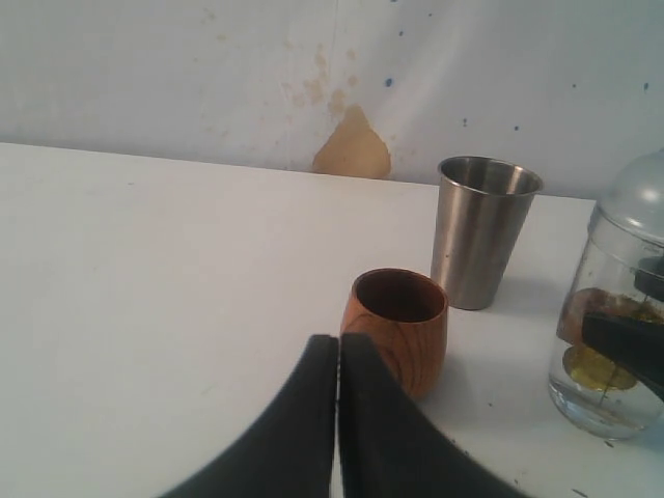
**Is the wooden cup @ (397, 329) or is pixel (121, 177) the farther one from the camera?**
pixel (121, 177)

**Camera-to-pixel (88, 443) range? Answer in cm. Number only.**
31.5

**Quick one: pixel (171, 458) nearer the lens than pixel (190, 188)? Answer yes or no.**
yes

**I want to know how far the wooden cup @ (397, 329) is from pixel (171, 458). Answer in cm. Number only.**
15.8

**depth of pixel (660, 79)
Answer in cm. Number only.**
69.1

**I want to know how far pixel (590, 424) is from the camera. Answer in cm. Number only.**
35.9

**Distance of pixel (16, 253) relative to pixel (121, 177)? Answer in cm. Number only.**
20.1

**Where along the depth axis is pixel (16, 253), counting from the camera? Answer in cm. Number only.**
49.2

